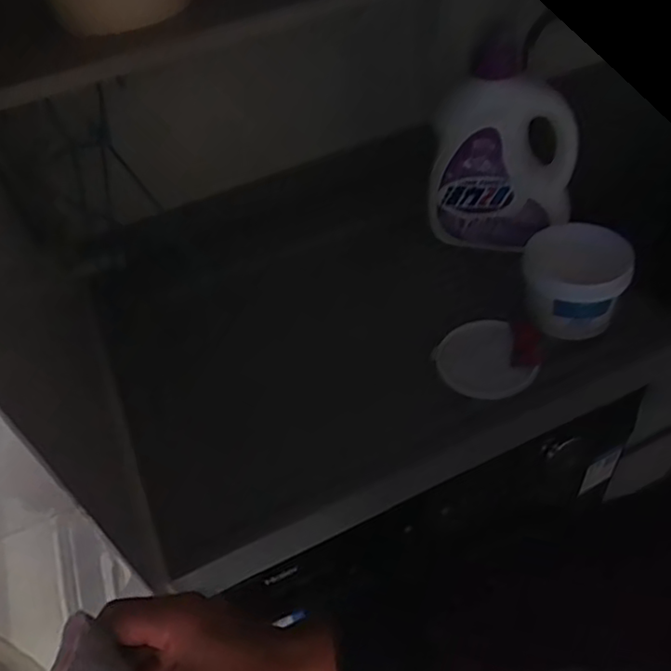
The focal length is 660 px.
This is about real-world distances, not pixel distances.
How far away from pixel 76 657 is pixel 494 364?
55.6 centimetres

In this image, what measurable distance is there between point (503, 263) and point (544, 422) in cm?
25.7

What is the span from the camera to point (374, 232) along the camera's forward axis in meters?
0.994

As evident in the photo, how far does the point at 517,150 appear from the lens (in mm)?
855

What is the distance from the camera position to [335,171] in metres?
1.131

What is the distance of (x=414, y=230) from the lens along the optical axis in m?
1.000

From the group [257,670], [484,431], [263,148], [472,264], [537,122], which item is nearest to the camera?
[257,670]

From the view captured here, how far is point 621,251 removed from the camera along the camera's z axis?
2.509ft

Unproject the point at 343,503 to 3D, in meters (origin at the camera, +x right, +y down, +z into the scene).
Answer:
(0.009, 0.186, 0.728)

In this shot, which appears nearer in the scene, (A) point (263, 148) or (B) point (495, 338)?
(B) point (495, 338)

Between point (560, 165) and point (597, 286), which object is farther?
point (560, 165)

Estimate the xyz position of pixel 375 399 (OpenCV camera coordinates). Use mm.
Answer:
(48, 75, 778)

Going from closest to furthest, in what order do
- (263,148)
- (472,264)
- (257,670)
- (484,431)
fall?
(257,670) < (484,431) < (472,264) < (263,148)

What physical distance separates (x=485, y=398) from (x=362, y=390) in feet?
0.476

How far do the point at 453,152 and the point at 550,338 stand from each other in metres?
0.272

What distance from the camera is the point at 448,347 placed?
827 millimetres

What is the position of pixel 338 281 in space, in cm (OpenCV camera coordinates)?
(0.4, -7.1, 85.2)

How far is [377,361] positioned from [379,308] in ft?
0.244

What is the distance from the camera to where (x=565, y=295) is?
76.8 cm

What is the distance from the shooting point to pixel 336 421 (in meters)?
0.802

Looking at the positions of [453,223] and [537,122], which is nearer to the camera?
[537,122]

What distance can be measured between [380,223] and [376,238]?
71 millimetres

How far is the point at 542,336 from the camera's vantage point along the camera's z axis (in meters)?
0.824
